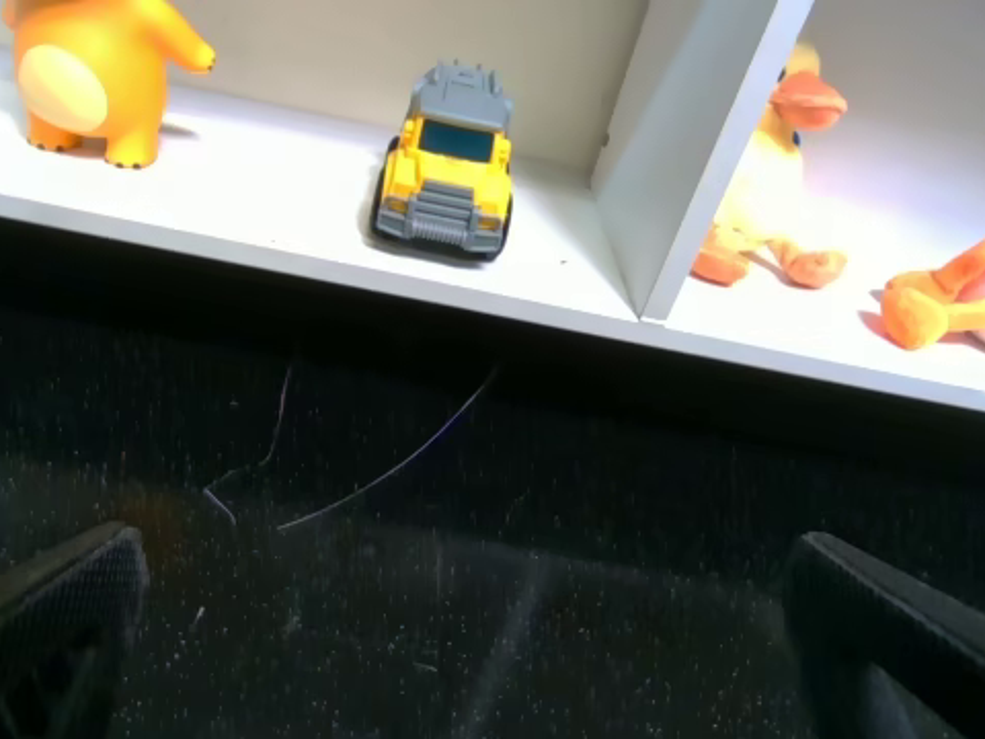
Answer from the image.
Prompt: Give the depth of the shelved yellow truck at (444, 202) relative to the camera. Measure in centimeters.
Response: 28.0 centimeters

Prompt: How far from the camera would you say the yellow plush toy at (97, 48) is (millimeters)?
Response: 286 millimeters

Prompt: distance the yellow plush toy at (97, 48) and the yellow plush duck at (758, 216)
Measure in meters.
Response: 0.327 meters

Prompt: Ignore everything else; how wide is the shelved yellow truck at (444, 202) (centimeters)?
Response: 5.3 centimeters

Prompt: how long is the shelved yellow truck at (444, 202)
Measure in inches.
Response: 3.2 inches

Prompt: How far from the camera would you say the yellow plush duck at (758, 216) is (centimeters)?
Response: 34.5 centimeters

